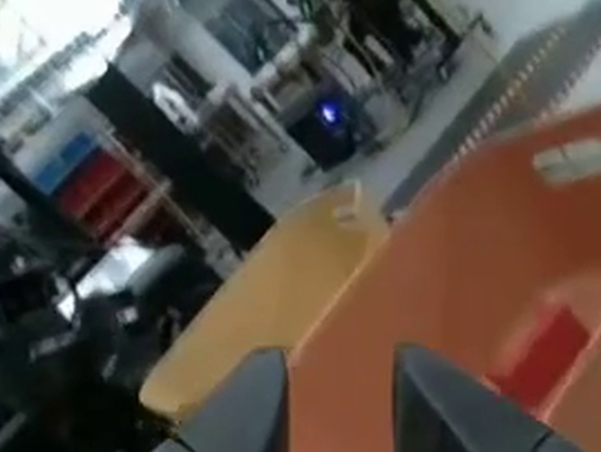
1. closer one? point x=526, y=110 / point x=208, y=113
Point x=526, y=110.
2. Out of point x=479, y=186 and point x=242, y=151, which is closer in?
Point x=479, y=186.
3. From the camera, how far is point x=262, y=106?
About 5.33 m.
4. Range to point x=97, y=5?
About 4.73 m.
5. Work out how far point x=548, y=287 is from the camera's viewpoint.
About 0.52 m.
